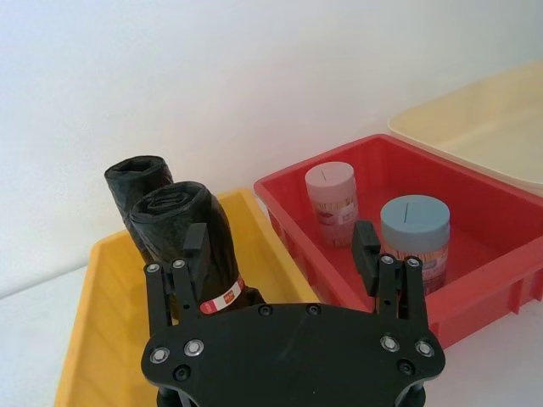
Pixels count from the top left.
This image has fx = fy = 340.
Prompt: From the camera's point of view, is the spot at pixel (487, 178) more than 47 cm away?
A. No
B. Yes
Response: A. No

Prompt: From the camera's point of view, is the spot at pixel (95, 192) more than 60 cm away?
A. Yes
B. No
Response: B. No

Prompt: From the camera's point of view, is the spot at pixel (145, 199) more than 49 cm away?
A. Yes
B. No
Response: B. No

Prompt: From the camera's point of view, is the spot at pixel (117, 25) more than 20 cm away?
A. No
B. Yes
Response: B. Yes

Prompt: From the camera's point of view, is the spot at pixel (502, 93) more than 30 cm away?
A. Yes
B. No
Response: A. Yes

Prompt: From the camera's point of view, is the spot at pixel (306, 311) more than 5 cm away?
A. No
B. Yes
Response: B. Yes

